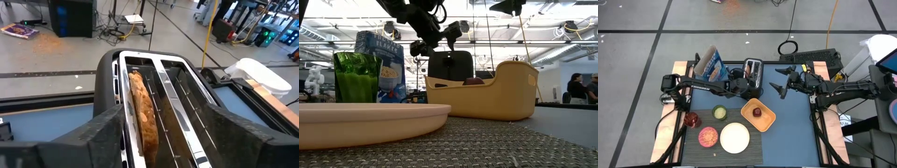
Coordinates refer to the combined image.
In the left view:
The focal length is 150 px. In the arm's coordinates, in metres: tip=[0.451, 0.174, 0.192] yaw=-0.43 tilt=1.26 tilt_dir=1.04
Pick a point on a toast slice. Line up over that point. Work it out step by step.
Toast slice: at (142, 112)
Spot straight below the gripper: (159, 121)
Offset right in the image: about -0.014 m
Offset up in the image: about 0.004 m
Image right, in the arm's axes = (cos(yaw), sin(yaw)) = (cos(-0.43), sin(-0.43)) = (0.909, -0.417)
Image up, in the arm's axes = (-sin(yaw), cos(yaw)) = (0.417, 0.909)
Move = offset right * image right + offset up * image up = -0.014 * (0.909, -0.417) + 0.004 * (0.417, 0.909) = (-0.011, 0.009) m
Goal = tip + move = (0.451, 0.174) + (-0.011, 0.009) = (0.440, 0.183) m
Length of the move = sqrt((-0.011)^2 + 0.009^2) = 0.014 m
Lined up to begin with (within 0.02 m)? 0.014 < 0.02, so yes
